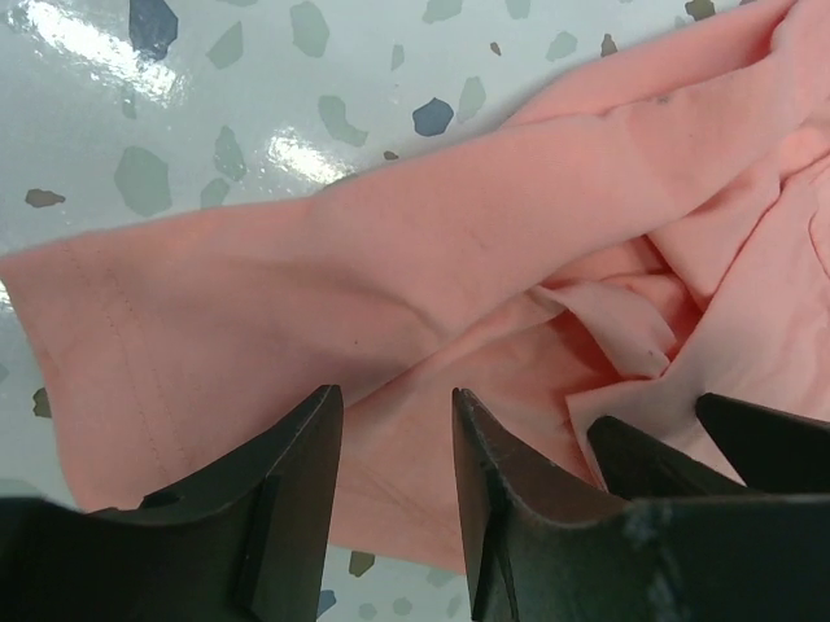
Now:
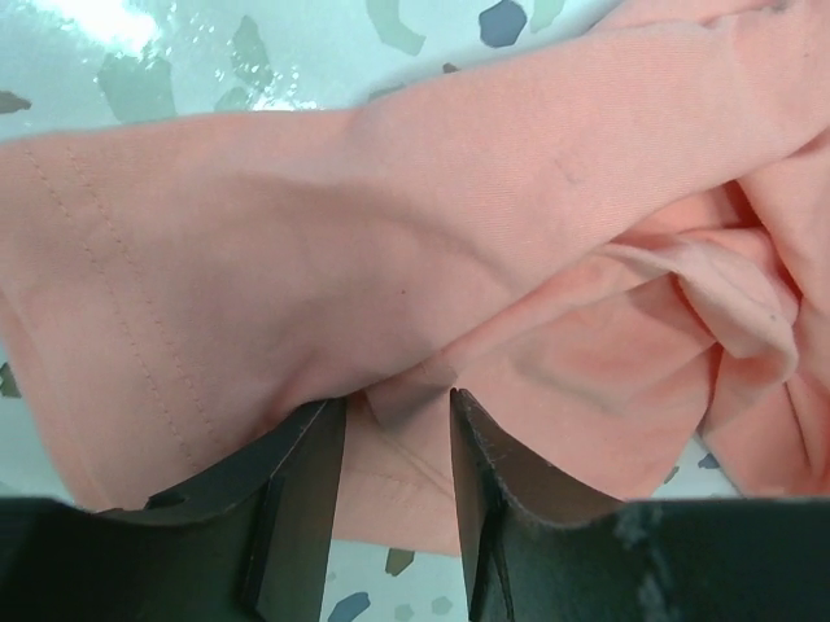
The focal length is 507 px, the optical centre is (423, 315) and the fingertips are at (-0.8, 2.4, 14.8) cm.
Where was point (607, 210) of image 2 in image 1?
[514, 270]
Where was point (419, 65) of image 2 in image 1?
[364, 154]
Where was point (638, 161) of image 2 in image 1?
[540, 229]
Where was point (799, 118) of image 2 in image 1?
[687, 187]
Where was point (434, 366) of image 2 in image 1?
[382, 399]
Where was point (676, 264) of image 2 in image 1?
[575, 310]
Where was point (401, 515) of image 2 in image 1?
[362, 521]
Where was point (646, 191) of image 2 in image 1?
[546, 253]
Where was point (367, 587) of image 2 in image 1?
[333, 586]
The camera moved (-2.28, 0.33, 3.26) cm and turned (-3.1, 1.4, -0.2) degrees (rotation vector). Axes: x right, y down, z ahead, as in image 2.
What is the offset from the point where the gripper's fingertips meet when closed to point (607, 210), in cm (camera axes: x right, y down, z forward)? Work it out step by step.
Same point in image 1: (514, 270)
Lens distortion: small
Corrected for the turn = (514, 270) rotated by (3.1, -1.4, 0.2) degrees = (502, 243)
Parallax in x = 502 − 607 = -105 px
Pixels from centre = 502 − 423 = 79 px
Depth = (focal length × move right − pixels from centre × move ahead) ÷ parallax = (507 × (-2.28) − 79 × 3.26) ÷ (-105) = (-1155.96 − 257.54) ÷ (-105) = -1413.5 ÷ (-105) = 13.5 cm
Right of the camera = (x − centre x) × depth ÷ focal length = (607 − 423) × 13.5 ÷ 507 = 4.9 cm
Down from the camera = (y − centre y) × depth ÷ focal length = (210 − 315) × 13.5 ÷ 507 = -2.8 cm
Offset = (right, down, depth) − fingertips = (4.9, -2.8, 13.5) − (-0.8, 2.4, 14.8) = (5.7, -5.2, -1.3) cm
Would closing now pinch that exact spot? no
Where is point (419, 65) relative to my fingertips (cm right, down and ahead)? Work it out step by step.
Same point in image 1: (364, 154)
Lens distortion: small
Corrected for the turn = (364, 154) rotated by (3.1, -1.4, 0.2) degrees = (351, 122)
Parallax in x = 351 − 419 = -68 px
Pixels from centre = 351 − 423 = -72 px
Depth = (focal length × move right − pixels from centre × move ahead) ÷ parallax = (507 × (-2.28) − (-72) × 3.26) ÷ (-68) = (-1155.96 − (-234.72)) ÷ (-68) = -921.24 ÷ (-68) = 13.5 cm
Right of the camera = (x − centre x) × depth ÷ focal length = (419 − 423) × 13.5 ÷ 507 = -0.1 cm
Down from the camera = (y − centre y) × depth ÷ focal length = (65 − 315) × 13.5 ÷ 507 = -6.7 cm
Offset = (right, down, depth) − fingertips = (-0.1, -6.7, 13.5) − (-0.8, 2.4, 14.8) = (0.7, -9.1, -1.3) cm
Would closing now pinch that exact spot? no
